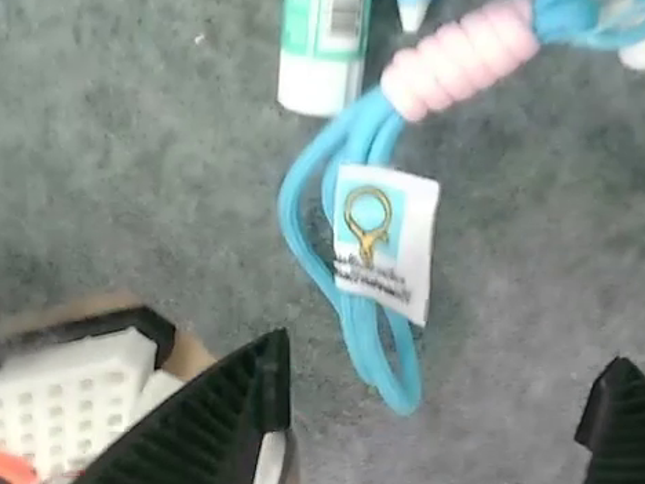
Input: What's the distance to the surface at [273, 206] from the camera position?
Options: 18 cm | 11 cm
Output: 18 cm
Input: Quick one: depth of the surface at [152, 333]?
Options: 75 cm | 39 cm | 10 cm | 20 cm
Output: 20 cm
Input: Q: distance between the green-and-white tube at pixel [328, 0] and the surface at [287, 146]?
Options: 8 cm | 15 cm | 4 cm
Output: 4 cm
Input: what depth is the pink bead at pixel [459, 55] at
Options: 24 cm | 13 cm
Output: 13 cm
